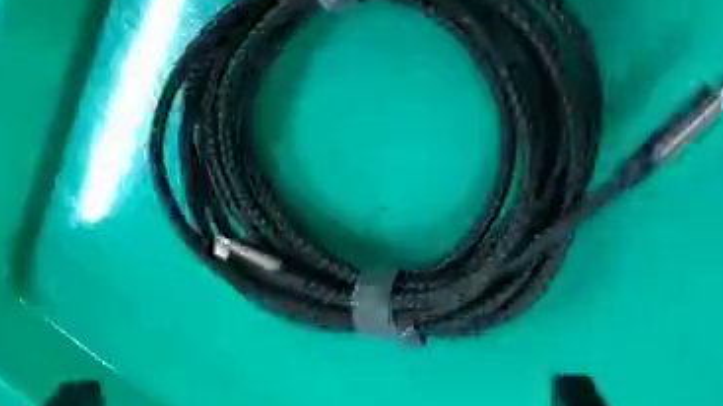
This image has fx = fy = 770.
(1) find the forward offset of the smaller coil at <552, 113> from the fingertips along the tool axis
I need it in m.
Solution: 0.057m.
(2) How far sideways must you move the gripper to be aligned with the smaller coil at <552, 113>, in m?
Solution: 0.056m to the right.
